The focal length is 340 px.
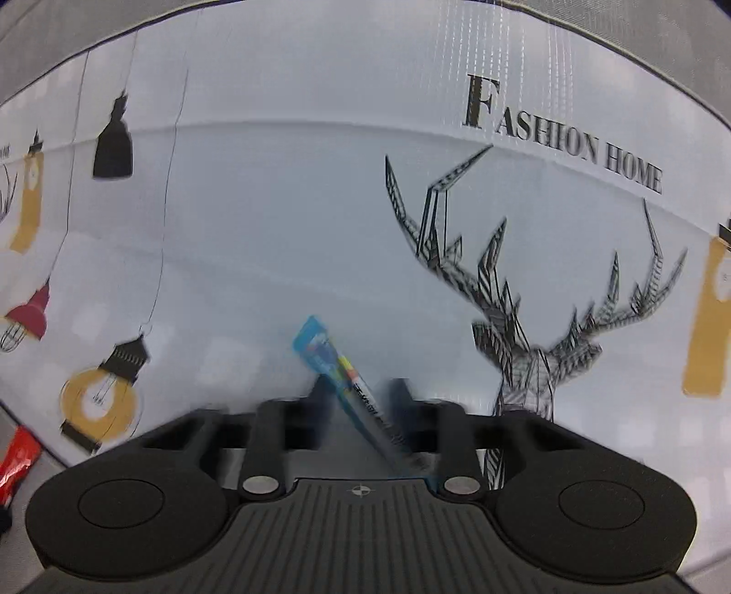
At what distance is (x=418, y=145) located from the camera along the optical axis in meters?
0.161

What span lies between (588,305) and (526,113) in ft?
0.361

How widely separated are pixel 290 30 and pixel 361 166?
9.9 centimetres

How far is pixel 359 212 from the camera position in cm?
17.2

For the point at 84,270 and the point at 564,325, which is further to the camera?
the point at 84,270

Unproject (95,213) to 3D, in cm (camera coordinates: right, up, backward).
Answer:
(-20.9, 7.0, -19.9)

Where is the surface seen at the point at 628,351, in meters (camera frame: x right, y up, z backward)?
(0.156, -0.028, -0.155)

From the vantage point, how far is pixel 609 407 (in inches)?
5.98

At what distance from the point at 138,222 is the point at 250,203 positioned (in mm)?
91

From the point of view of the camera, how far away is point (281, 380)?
0.550 ft

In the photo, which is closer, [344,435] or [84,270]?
[344,435]

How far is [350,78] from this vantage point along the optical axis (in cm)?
15.6

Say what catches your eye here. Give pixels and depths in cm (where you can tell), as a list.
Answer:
- blue snack stick [328, 357]: 16.3 cm
- red stick [16, 457]

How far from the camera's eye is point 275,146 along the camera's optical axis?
0.561 ft

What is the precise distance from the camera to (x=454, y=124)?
156mm

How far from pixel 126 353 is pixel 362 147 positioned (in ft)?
0.596

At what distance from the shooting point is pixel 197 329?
0.181 meters
